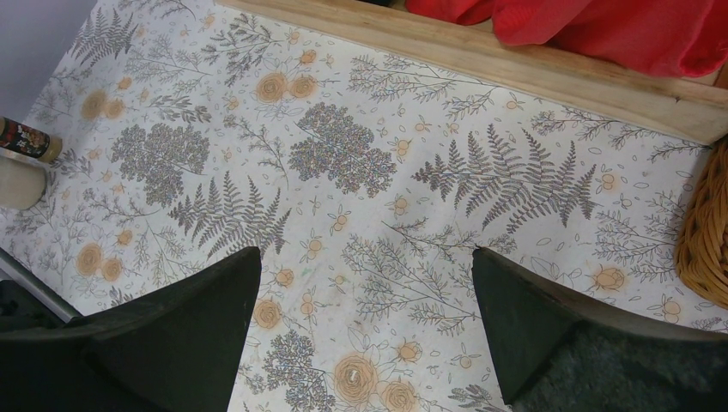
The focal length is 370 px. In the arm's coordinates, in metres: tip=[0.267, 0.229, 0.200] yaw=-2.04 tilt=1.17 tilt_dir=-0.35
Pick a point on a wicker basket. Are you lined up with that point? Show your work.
Wicker basket: pixel (701, 253)
Where the gripper would land if lowered straight down: (428, 287)
Gap right in the image ≈ 0.180 m
Gap up in the image ≈ 0.014 m
Image right, in the arm's axes = (cos(yaw), sin(yaw)) = (cos(-2.04), sin(-2.04)) = (-0.452, -0.892)
Image up, in the arm's axes = (-sin(yaw), cos(yaw)) = (0.892, -0.452)
Move = gap right × image right + gap up × image up = 0.180 × (-0.452, -0.892) + 0.014 × (0.892, -0.452) = (-0.069, -0.167) m
New position = tip + move = (0.267, 0.229) + (-0.069, -0.167) = (0.198, 0.062) m
Distance to move = √((-0.069)² + (-0.167)²) = 0.181 m
Lined up (within 0.02 m)? 0.181 ≥ 0.02, so no
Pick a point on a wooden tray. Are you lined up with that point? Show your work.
Wooden tray: pixel (676, 106)
Where the gripper would land if lowered straight down: (428, 287)
Gap right in the image ≈ 0.193 m
Gap up in the image ≈ 0.125 m
Image right, in the arm's axes = (cos(yaw), sin(yaw)) = (cos(-2.04), sin(-2.04)) = (-0.452, -0.892)
Image up, in the arm's axes = (-sin(yaw), cos(yaw)) = (0.892, -0.452)
Move = gap right × image right + gap up × image up = 0.193 × (-0.452, -0.892) + 0.125 × (0.892, -0.452) = (0.024, -0.229) m
New position = tip + move = (0.267, 0.229) + (0.024, -0.229) = (0.291, 0.000) m
Distance to move = √(0.024² + (-0.229)²) = 0.230 m
Lined up (within 0.02 m)? 0.230 ≥ 0.02, so no
